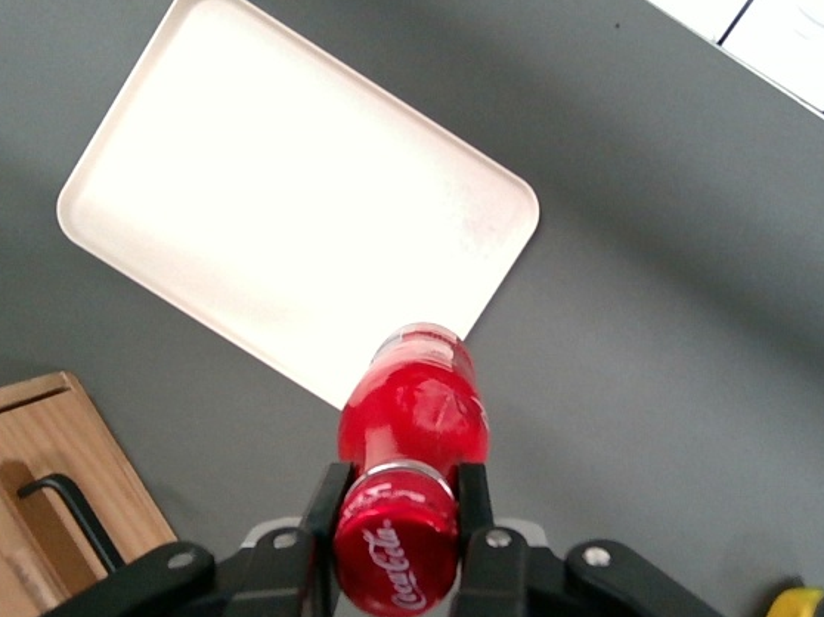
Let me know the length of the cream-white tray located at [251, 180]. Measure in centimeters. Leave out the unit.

38.5

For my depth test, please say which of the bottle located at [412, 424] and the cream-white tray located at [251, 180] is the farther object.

cream-white tray

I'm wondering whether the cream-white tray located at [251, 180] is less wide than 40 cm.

yes

